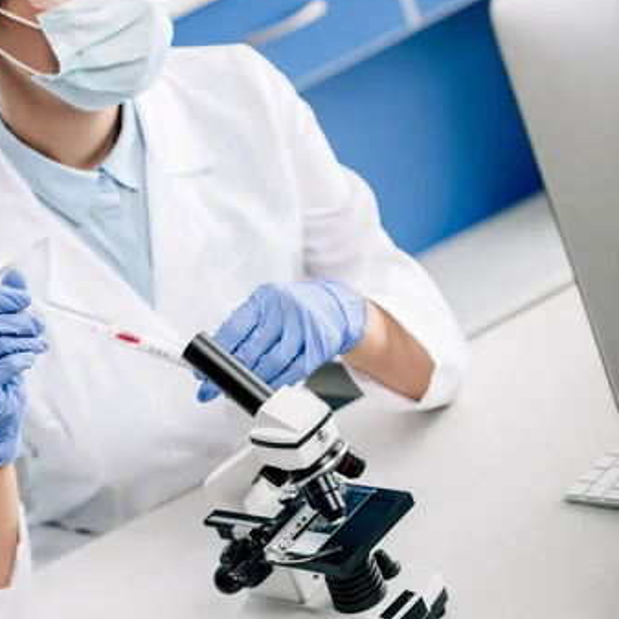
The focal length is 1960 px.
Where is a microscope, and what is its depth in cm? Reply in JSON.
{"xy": [309, 537], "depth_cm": 157.6}
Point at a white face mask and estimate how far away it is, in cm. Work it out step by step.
Location: (103, 43)
Opposite edges: (33, 81), (168, 6)
Apparent size = sqrt((168 - 33)**2 + (81 - 6)**2) = 154 px
True size ~ 15.2 cm
Distance = focal length * true size / apparent size = 1960 * 15.2 / 154 = 193.5 cm
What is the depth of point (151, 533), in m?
1.892
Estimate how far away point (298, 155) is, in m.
2.101
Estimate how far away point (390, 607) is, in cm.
154.4
